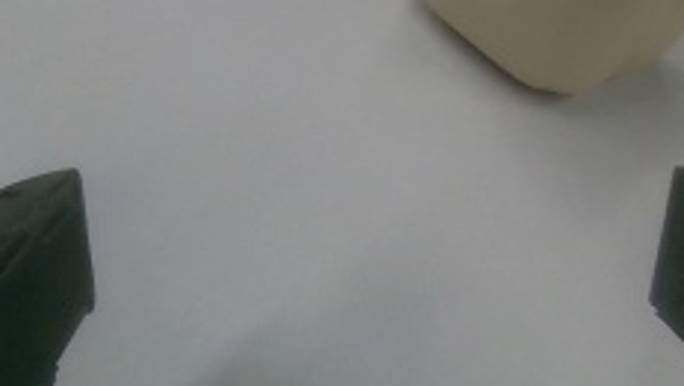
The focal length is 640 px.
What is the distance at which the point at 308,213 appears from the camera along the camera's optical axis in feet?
0.568

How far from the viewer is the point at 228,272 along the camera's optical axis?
158 mm

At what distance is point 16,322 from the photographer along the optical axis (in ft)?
0.237

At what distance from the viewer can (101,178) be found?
16.8 cm

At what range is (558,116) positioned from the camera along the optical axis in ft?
0.716

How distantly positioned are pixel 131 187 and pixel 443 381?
0.304ft

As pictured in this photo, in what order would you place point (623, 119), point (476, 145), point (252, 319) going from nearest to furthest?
point (252, 319), point (476, 145), point (623, 119)

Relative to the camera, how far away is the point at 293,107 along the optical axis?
0.647 feet

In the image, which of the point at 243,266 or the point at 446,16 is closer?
the point at 243,266

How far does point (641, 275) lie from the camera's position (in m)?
0.181

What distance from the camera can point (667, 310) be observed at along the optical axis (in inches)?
3.63

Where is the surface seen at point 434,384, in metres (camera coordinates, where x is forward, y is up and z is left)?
(0.150, -0.044, -0.021)

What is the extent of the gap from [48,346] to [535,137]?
0.548ft

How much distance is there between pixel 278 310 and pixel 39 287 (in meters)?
0.081

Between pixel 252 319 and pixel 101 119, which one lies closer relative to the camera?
pixel 252 319

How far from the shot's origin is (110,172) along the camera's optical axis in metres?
0.170

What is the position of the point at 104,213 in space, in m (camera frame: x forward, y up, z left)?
(0.161, -0.005, 0.061)

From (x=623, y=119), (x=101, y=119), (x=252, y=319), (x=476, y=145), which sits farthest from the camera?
(x=623, y=119)

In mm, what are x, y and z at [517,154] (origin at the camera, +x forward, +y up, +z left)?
(202, 12, -54)

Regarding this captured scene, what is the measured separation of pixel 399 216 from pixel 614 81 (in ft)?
0.369

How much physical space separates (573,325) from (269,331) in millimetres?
77

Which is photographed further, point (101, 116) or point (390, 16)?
point (390, 16)

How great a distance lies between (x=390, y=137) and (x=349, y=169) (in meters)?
0.020
